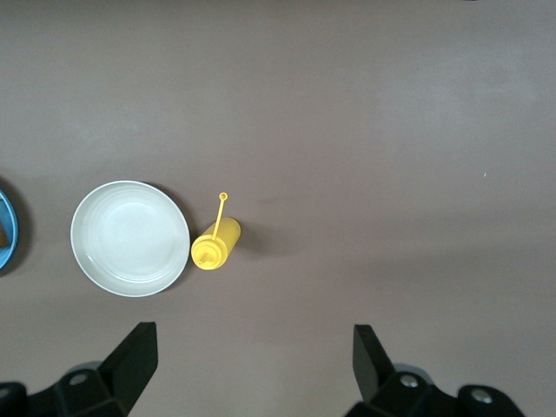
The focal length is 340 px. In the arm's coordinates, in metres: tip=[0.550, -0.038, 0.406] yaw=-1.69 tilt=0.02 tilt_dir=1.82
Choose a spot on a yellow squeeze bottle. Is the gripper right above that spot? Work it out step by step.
Yellow squeeze bottle: at (211, 248)
Going straight down, the gripper lands at: (276, 215)
Gap right in the picture ≈ -0.077 m
Gap up in the picture ≈ -0.018 m
Picture right, in the arm's axes = (cos(yaw), sin(yaw)) = (cos(-1.69), sin(-1.69)) = (-0.119, -0.993)
Picture up, in the arm's axes = (-sin(yaw), cos(yaw)) = (0.993, -0.119)
Move = gap right · picture right + gap up · picture up = -0.077 · (-0.119, -0.993) + (-0.018) · (0.993, -0.119) = (-0.009, 0.079) m
Target = tip + move = (0.550, -0.038) + (-0.009, 0.079) = (0.541, 0.041) m
Distance to move = √((-0.009)² + 0.079²) = 0.080 m
Lined up (within 0.02 m)? 0.080 ≥ 0.02, so no
